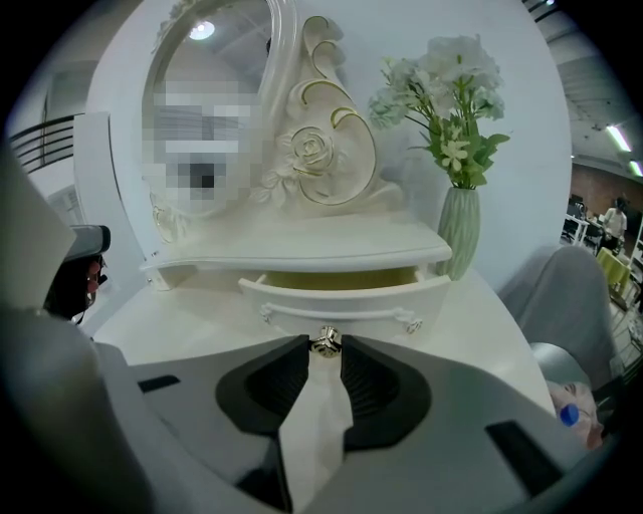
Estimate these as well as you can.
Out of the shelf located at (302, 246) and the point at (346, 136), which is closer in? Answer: shelf located at (302, 246)
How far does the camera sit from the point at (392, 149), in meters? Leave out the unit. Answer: 0.161
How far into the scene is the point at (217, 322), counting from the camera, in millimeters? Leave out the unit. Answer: 194
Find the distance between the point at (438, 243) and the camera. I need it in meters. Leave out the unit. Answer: 0.103
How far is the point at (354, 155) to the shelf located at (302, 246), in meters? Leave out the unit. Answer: 0.140
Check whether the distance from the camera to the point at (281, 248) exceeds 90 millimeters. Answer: yes
